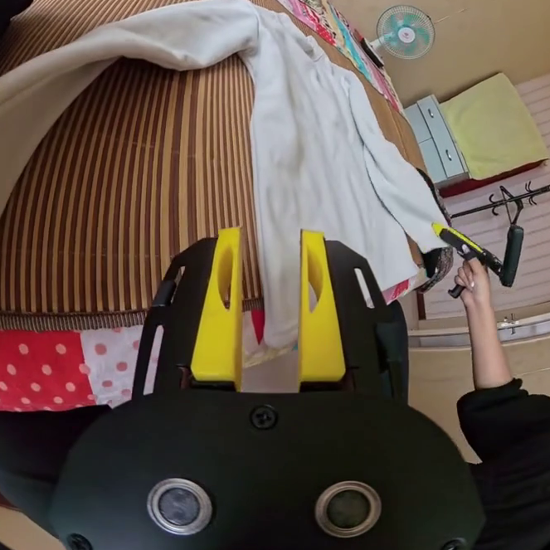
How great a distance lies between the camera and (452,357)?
1412 millimetres

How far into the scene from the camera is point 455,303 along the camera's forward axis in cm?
227.2

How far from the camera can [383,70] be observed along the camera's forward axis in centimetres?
111.9

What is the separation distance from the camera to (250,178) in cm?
26.3

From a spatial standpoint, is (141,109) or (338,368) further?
(141,109)

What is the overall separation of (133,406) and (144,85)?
28.1 centimetres

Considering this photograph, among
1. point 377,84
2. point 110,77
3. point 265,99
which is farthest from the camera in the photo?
point 377,84

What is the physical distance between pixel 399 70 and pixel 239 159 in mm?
2308

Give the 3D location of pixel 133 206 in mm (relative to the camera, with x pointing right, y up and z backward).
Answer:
(-120, 54, -171)

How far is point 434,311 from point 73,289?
316.4 cm

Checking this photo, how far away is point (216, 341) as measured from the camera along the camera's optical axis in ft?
0.244

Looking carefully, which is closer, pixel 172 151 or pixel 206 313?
pixel 206 313

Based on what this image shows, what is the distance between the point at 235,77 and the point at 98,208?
27.5 cm

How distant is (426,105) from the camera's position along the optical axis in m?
1.681

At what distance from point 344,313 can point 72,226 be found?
7.60 inches

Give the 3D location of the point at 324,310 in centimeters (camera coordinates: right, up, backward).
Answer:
(1.8, -1.3, -8.4)

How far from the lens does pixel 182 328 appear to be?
76mm

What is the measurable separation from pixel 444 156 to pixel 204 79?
2.420 m

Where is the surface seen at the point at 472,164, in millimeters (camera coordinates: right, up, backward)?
(1957, 981, -1619)

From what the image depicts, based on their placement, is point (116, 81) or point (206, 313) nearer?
point (206, 313)

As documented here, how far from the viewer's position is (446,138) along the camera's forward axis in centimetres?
163.9

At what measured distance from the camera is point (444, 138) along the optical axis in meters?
1.653

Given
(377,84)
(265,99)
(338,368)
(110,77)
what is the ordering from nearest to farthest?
1. (338,368)
2. (110,77)
3. (265,99)
4. (377,84)
